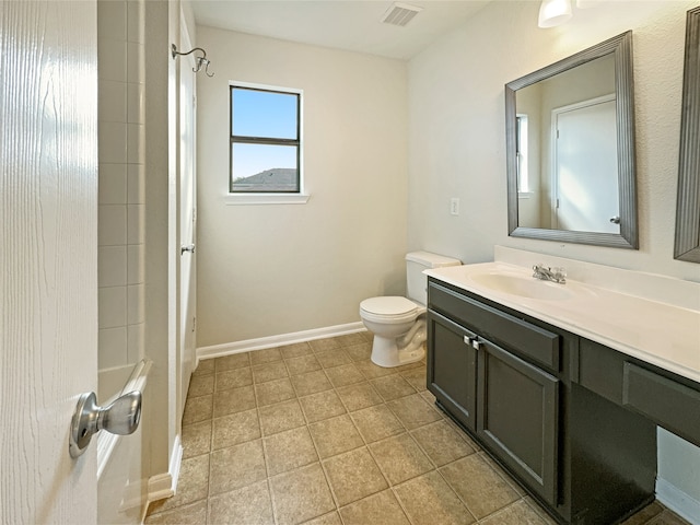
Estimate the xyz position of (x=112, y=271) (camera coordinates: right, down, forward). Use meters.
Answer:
(-0.86, 0.03, 1.24)

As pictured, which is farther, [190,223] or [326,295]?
[326,295]

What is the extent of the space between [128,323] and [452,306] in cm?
142

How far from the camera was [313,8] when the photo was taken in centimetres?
222

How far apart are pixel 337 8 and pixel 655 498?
3042 mm

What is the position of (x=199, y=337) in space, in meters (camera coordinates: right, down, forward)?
(-1.17, 0.58, 2.66)

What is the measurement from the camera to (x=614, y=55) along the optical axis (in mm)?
1492

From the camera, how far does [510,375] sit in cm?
143

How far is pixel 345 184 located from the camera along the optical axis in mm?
2967

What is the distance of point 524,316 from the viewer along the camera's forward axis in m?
1.34

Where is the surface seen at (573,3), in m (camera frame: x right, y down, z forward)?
(1.07, -1.24, 1.64)

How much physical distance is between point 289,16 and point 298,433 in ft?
8.64

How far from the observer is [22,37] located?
33cm

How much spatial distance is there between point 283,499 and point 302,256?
71.4 inches

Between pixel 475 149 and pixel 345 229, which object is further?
pixel 345 229

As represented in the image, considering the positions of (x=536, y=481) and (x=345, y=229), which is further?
(x=345, y=229)

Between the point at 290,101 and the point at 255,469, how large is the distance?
261 centimetres

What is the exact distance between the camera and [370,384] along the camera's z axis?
2.30m

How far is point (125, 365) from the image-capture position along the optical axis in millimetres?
1300

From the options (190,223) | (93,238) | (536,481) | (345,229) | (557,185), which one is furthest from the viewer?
(345,229)

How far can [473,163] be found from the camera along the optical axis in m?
2.36

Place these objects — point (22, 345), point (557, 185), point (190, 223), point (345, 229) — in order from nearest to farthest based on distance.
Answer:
point (22, 345) → point (557, 185) → point (190, 223) → point (345, 229)

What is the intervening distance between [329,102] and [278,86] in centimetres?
43
